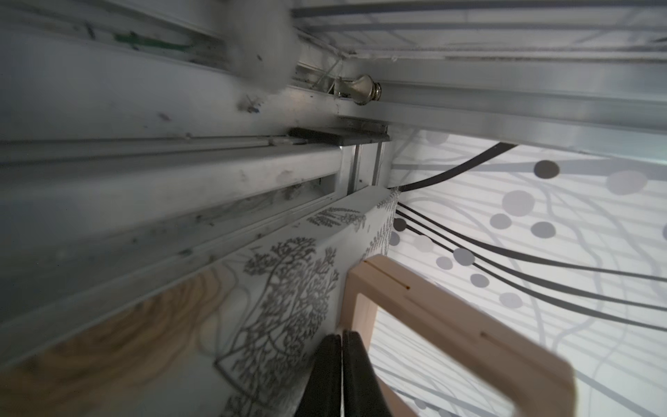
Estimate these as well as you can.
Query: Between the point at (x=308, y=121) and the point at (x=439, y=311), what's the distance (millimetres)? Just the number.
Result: 101
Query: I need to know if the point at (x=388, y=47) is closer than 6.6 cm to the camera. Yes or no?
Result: no
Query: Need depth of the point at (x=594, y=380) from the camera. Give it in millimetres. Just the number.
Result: 137
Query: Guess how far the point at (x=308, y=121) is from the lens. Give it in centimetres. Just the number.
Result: 12.1
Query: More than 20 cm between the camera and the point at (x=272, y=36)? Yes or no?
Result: no
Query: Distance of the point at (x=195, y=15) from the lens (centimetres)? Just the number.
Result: 6.7
